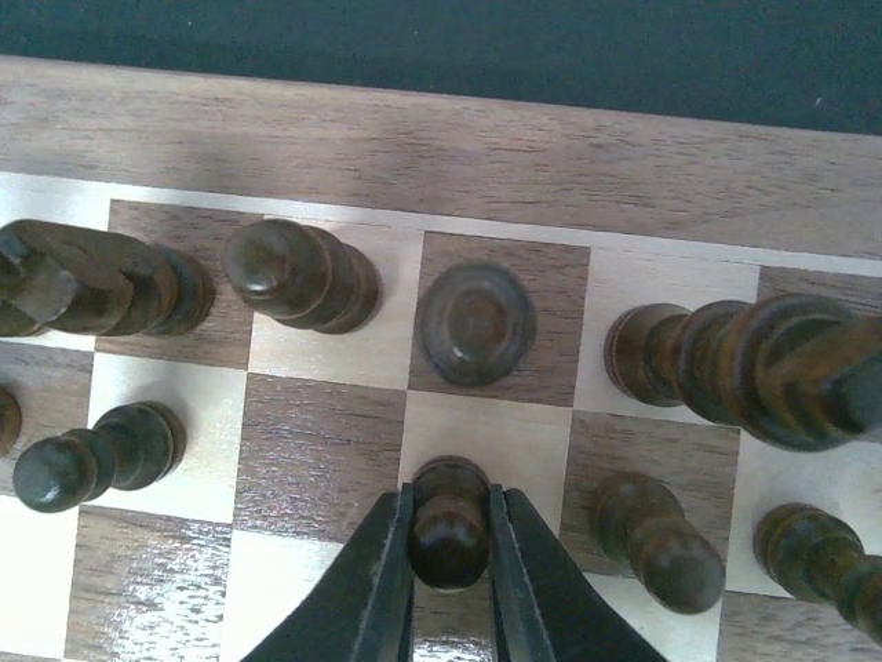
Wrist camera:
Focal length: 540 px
Is the board at (308, 424) positioned to the left or right of the gripper in this frame? Left
In the eye-in-hand camera, how far vertically is the board at (308, 424) from the gripper's approach line? Up by 0.5in
Determine the axial distance between the fingertips and the board at (308, 424). Approximately 0.5in
Measure how far the dark pawn at (641, 530) is from the gripper's fingertips. Approximately 1.3in
